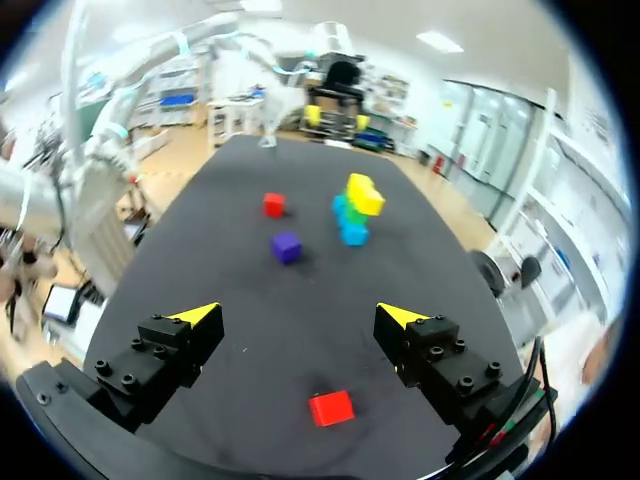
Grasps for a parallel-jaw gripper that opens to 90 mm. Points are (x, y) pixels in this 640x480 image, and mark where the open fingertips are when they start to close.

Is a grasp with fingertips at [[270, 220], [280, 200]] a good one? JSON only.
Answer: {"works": true}

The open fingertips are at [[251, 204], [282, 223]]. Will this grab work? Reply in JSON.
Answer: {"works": false, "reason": "slips"}

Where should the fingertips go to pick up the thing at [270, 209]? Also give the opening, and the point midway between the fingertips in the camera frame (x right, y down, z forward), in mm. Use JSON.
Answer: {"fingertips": [[260, 207], [287, 210]], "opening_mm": 51, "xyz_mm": [-60, -43, 385]}

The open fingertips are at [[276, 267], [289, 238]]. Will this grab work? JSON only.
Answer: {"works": true}

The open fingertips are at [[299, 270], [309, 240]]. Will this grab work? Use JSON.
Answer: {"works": false, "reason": "slips"}

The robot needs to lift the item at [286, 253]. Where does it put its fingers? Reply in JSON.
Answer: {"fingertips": [[277, 263], [302, 251]]}

